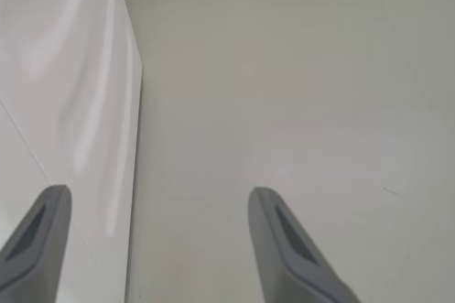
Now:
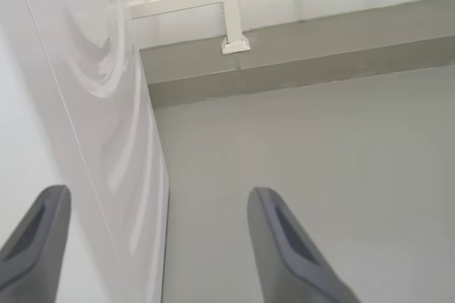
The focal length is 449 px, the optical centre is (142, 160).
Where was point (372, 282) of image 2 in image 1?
[401, 190]
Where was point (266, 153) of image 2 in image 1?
[263, 27]
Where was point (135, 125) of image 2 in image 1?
out of view
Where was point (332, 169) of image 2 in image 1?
[347, 45]
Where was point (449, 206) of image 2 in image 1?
out of view
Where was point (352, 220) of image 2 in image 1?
[373, 109]
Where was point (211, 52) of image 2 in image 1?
out of view
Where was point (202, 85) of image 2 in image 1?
out of view
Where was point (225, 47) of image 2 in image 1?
out of view
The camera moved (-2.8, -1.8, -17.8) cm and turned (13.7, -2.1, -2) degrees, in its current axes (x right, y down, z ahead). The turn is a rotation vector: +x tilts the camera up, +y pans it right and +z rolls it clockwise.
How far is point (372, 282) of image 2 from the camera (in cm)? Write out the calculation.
Same point in image 1: (401, 190)
Lens distortion: small
Without the rotation = (401, 190) rotated by (-13.7, 2.1, 2) degrees = (434, 314)
Parallax in x = 434 - 372 = 62 px
Pixels from centre = 434 - 142 = 292 px
Depth = (focal length · move right - pixels from centre · move ahead) / parallax = (449 · (-2.8) - 292 · (-17.8)) / 62 = (-1257.2 - (-5197.6)) / 62 = 3940.4 / 62 = 63.6 cm
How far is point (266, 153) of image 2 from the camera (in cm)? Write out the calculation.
Same point in image 1: (263, 27)
Lens distortion: small
Without the rotation = (263, 27) rotated by (-13.7, 2.1, 2) degrees = (278, 142)
Parallax in x = 278 - 266 = 12 px
Pixels from centre = 278 - 142 = 136 px
Depth = (focal length · move right - pixels from centre · move ahead) / parallax = (449 · (-2.8) - 136 · (-17.8)) / 12 = (-1257.2 - (-2420.8)) / 12 = 1163.6 / 12 = 97.0 cm
